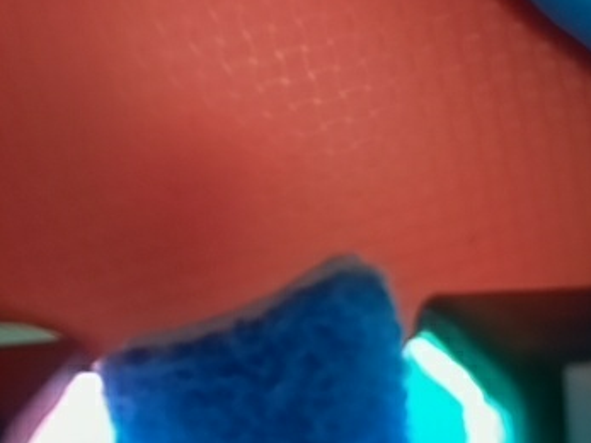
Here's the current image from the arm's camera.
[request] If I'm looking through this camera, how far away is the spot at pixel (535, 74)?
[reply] 18.9 centimetres
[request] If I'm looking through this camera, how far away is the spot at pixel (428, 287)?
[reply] 20.0 centimetres
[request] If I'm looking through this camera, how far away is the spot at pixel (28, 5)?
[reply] 15.9 centimetres
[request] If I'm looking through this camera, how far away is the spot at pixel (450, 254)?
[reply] 19.9 centimetres
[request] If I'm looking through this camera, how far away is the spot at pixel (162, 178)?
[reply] 17.7 centimetres
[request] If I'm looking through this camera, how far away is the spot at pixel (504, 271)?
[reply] 20.4 centimetres
